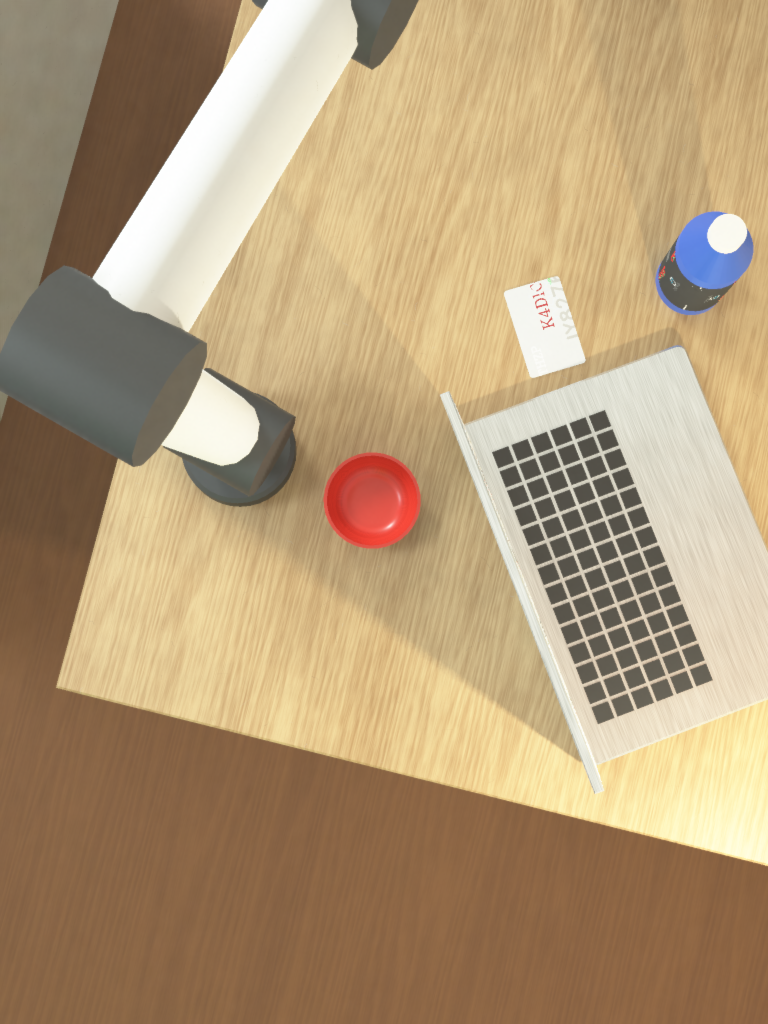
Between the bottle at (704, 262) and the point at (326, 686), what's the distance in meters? 0.50m.
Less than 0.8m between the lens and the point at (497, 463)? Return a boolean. False
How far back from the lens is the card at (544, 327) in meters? 1.41m.
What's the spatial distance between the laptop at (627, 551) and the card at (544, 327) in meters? 0.22m.
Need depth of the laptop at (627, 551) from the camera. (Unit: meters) 1.37m.
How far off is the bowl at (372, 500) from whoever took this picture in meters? 1.38m.
